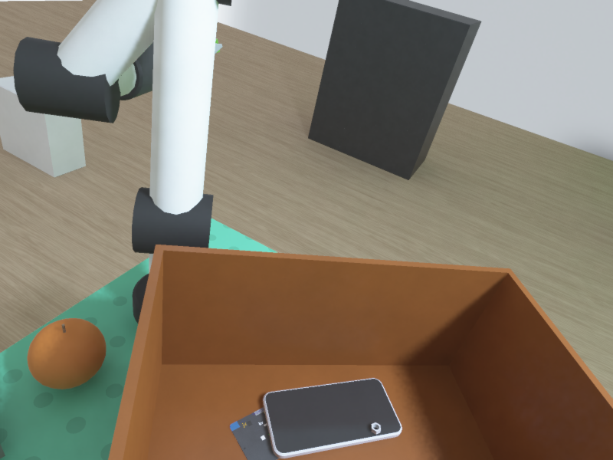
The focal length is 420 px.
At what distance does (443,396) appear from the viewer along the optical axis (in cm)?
51.9

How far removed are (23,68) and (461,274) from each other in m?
0.475

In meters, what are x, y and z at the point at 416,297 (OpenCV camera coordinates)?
(0.123, 0.075, 0.469)

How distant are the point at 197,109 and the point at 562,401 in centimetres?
43.3

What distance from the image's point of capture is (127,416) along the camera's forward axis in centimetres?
25.5

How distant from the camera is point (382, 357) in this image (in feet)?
1.735

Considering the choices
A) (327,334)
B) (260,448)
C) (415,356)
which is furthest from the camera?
(415,356)

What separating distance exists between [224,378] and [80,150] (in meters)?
1.908

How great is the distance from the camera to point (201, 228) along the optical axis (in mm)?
439

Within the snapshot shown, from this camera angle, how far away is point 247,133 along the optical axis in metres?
2.802

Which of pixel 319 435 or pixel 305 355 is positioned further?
pixel 305 355

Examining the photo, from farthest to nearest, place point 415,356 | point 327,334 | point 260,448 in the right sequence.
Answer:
point 415,356
point 327,334
point 260,448

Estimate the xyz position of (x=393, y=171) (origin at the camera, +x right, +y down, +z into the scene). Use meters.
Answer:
(0.568, -0.383, 2.747)

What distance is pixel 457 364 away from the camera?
0.544m

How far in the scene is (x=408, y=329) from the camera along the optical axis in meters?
0.502

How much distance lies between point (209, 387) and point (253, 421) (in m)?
0.062

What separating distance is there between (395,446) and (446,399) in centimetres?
10.2

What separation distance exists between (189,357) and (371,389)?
0.701 feet

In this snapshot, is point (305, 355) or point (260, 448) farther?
point (305, 355)

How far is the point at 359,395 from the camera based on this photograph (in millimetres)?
485

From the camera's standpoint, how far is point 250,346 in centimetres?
47.9

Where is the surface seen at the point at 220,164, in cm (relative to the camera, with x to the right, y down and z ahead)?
(-48.8, -37.1, 238.2)
